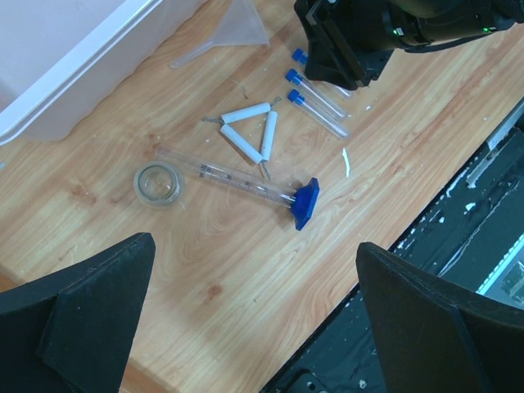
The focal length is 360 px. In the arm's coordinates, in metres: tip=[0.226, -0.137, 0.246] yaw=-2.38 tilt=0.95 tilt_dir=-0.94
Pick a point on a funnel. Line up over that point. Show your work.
Funnel: at (240, 30)
Going straight down, the gripper lands at: (217, 230)
Error right in the picture ≈ 0.018 m
Error up in the picture ≈ 0.213 m
Picture right, in the arm's axes = (cos(yaw), sin(yaw)) = (cos(-2.38), sin(-2.38)) = (-0.724, -0.690)
Picture up, in the arm's axes = (-sin(yaw), cos(yaw)) = (0.690, -0.724)
Move = error right × picture right + error up × picture up = 0.018 × (-0.724, -0.690) + 0.213 × (0.690, -0.724) = (0.134, -0.167) m
Goal = tip + move = (0.226, -0.137) + (0.134, -0.167) = (0.360, -0.304) m
Length of the move = √(0.134² + (-0.167)²) = 0.214 m
Already lined up (within 0.02 m)? 0.214 ≥ 0.02, so no
